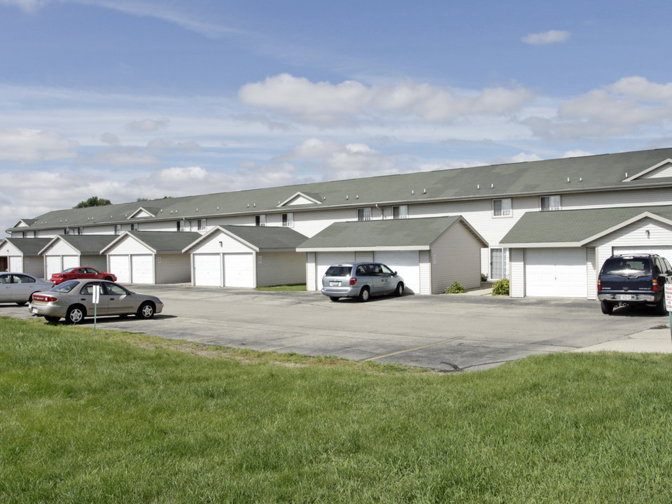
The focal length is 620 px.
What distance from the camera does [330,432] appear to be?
6.21 m

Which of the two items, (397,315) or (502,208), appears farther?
(502,208)

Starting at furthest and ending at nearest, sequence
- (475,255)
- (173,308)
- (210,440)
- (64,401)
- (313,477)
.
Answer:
(475,255) → (173,308) → (64,401) → (210,440) → (313,477)

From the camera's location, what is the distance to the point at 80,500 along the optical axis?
15.2ft

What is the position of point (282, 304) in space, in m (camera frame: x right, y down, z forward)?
(-2.31, 2.26, 26.99)

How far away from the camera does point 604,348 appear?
41.5ft

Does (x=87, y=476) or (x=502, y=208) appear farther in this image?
(x=502, y=208)

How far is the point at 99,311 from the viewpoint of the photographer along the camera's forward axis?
20087 mm

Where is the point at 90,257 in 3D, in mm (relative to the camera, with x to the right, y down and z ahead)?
(-19344, 417, 49532)

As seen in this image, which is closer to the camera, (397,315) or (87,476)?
(87,476)

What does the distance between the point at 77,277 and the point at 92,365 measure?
32.5 metres

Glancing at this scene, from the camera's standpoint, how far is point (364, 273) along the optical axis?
28164 millimetres

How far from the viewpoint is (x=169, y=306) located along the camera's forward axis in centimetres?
2631

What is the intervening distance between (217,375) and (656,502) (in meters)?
6.86

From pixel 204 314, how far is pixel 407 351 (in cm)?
1136

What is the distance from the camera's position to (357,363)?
11689mm

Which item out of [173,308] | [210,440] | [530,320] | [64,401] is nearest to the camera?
[210,440]

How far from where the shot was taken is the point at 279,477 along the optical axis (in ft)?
16.2

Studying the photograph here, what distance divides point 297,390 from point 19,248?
171ft

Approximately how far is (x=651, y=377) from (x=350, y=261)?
85.1 ft

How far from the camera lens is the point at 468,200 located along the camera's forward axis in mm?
38244

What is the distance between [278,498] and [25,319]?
63.1ft

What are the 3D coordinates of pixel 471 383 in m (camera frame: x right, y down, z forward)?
(1.90, 1.85, 8.67)
